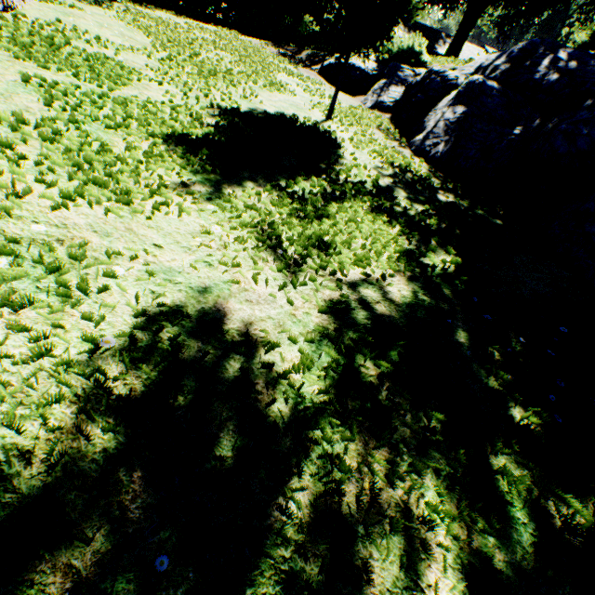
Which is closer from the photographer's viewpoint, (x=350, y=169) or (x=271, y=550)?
(x=271, y=550)

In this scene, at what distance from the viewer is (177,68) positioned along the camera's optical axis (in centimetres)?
704

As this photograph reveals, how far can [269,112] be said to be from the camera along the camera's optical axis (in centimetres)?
650

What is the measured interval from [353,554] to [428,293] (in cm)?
256

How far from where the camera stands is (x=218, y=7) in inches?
813

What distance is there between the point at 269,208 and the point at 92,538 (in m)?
3.18

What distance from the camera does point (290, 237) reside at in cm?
328

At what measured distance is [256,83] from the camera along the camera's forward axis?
833 cm

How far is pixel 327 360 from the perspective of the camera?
2.29 m

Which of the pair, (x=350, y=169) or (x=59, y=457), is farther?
(x=350, y=169)

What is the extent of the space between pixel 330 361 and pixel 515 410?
1626 mm

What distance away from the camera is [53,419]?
143cm

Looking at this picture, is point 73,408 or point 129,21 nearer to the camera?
point 73,408

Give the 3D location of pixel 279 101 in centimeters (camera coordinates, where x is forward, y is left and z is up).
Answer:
(777, 47, 511)

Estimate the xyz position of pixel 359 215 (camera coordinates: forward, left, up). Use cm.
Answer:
(414, -86, 115)

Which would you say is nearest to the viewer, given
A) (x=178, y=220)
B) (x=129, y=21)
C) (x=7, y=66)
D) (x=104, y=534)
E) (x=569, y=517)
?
(x=104, y=534)

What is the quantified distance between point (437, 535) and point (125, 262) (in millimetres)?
2724

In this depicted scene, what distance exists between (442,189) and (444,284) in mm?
3535

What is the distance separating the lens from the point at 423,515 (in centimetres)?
164

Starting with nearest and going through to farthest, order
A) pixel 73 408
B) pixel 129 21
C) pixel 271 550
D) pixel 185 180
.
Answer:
pixel 271 550
pixel 73 408
pixel 185 180
pixel 129 21

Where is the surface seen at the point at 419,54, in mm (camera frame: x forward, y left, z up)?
(11148, -4581, 9110)

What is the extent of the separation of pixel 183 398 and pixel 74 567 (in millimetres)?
791

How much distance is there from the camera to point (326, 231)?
11.7ft
